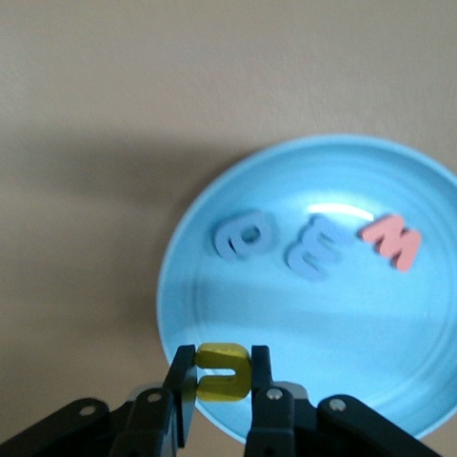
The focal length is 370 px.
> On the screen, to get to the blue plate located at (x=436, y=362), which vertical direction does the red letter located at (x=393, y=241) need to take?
Down
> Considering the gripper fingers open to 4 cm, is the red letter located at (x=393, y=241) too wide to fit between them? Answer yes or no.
No
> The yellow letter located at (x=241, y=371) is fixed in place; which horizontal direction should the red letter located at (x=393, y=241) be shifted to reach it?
Left
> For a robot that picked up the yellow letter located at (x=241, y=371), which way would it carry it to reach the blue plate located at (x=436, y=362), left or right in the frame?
Right
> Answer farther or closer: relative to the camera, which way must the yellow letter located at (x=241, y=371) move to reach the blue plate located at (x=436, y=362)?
Farther
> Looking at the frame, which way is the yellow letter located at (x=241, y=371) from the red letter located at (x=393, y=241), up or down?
Down
